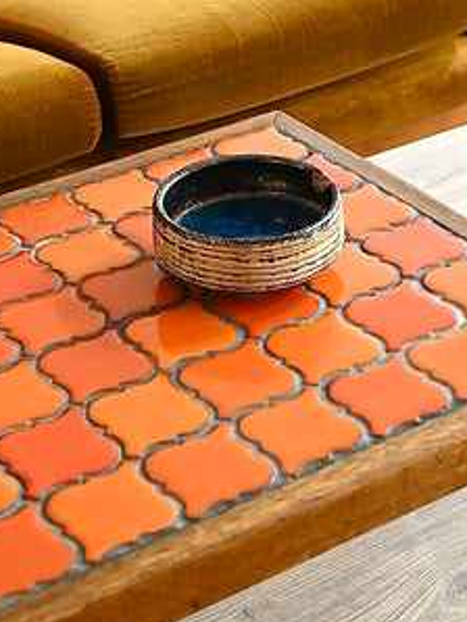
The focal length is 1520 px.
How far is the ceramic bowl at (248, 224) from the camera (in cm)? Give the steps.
Edges: (151, 225), (345, 225)
Physical size ≈ 18.3 cm
Apparent size = 345 − 151 = 194 px
Depth = focal length × physical size / apparent size = 1520 × 18.3 / 194 = 143.4 cm
